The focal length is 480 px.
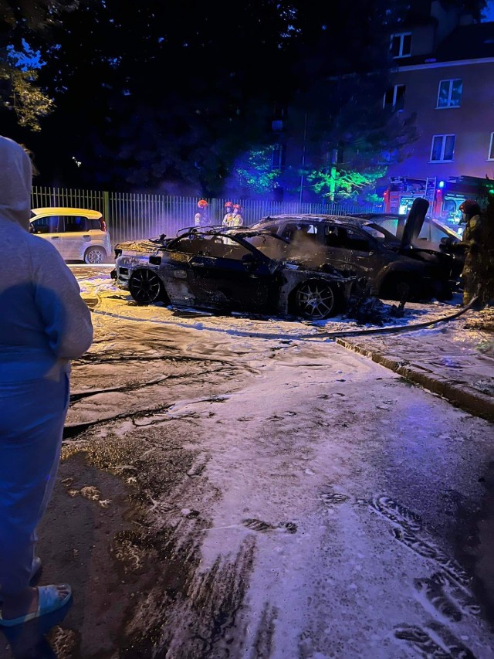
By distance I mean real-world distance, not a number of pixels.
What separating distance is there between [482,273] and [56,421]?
7271 mm

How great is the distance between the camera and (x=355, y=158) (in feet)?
86.5

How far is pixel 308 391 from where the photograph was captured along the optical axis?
5.13 metres

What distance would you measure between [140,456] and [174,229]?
763 inches

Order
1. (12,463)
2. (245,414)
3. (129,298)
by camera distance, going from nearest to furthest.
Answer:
(12,463)
(245,414)
(129,298)

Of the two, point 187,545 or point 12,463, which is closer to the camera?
point 12,463

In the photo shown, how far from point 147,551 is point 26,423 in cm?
117

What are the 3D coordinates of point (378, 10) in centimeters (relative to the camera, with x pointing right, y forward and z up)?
(719, 2614, 1741)

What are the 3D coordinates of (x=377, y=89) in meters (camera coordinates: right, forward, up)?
(7.01, 25.80, 12.94)

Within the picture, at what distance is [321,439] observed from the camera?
400 cm

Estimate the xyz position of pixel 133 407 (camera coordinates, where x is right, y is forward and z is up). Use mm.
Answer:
(-1073, 4543, -740)

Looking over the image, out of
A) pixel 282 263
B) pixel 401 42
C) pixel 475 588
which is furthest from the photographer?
pixel 401 42

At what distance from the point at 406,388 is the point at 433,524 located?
264cm

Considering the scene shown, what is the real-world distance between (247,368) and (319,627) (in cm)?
390

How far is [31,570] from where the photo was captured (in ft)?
6.65

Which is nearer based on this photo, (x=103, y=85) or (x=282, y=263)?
(x=282, y=263)

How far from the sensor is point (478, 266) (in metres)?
7.67

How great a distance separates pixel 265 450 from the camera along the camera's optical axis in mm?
3754

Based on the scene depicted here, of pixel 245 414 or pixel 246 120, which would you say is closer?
pixel 245 414

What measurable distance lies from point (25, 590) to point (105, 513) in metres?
0.89

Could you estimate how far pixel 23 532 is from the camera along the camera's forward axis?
1.93 m

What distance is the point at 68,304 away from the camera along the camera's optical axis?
1.88 m

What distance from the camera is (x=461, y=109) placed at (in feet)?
85.0
